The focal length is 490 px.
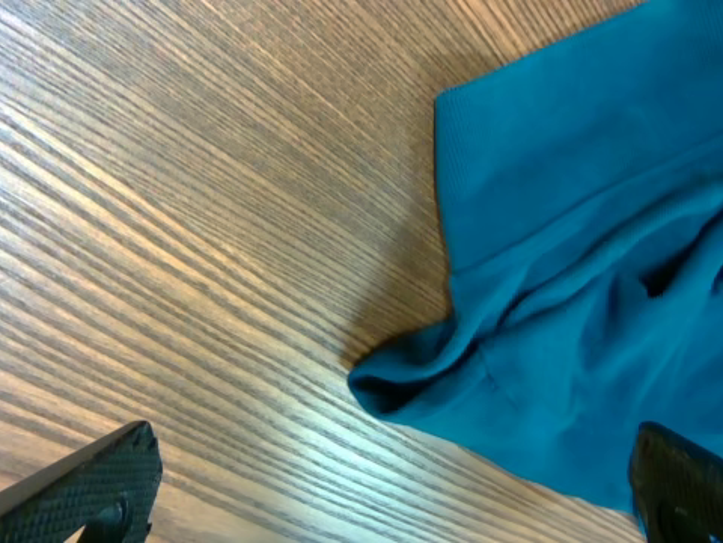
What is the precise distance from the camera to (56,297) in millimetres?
176

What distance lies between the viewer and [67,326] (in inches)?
7.13

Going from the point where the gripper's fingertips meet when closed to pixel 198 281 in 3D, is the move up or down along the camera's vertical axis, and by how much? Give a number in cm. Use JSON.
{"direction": "up", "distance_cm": 3.0}

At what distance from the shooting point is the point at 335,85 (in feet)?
0.57

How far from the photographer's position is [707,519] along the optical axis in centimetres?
6.9

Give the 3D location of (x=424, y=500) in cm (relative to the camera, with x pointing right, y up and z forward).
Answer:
(3.7, -13.3, 28.1)

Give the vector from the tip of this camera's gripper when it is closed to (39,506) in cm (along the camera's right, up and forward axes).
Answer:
(-4.9, 0.3, -2.7)

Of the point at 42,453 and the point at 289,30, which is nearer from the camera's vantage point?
the point at 289,30

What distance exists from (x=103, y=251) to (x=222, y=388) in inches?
2.89

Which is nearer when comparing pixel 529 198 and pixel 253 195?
pixel 253 195

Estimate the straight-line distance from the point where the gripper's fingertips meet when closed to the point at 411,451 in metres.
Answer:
0.18

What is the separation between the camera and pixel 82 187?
0.538 feet

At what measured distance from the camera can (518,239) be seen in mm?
217

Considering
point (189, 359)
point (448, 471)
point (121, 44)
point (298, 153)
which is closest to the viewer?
point (121, 44)

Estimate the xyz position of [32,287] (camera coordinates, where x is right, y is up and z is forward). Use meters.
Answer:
(-0.111, -0.005, 0.172)

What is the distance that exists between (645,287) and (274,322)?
0.631 ft

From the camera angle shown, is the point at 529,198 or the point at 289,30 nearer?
the point at 289,30

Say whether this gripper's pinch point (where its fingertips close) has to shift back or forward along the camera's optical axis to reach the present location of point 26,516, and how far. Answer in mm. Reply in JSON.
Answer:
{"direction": "back", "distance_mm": 29}

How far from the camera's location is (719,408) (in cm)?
30.9

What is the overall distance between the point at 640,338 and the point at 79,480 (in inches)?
10.36

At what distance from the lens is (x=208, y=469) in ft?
0.74

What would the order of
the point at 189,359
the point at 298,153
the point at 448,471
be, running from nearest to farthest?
the point at 298,153 → the point at 189,359 → the point at 448,471

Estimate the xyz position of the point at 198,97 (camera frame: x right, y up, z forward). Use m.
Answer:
(-0.053, 0.056, 0.163)

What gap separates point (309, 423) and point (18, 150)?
0.507 feet

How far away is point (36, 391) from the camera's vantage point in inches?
7.39

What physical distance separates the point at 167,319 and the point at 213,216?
4.4 centimetres

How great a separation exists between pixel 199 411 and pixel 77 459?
0.453 feet
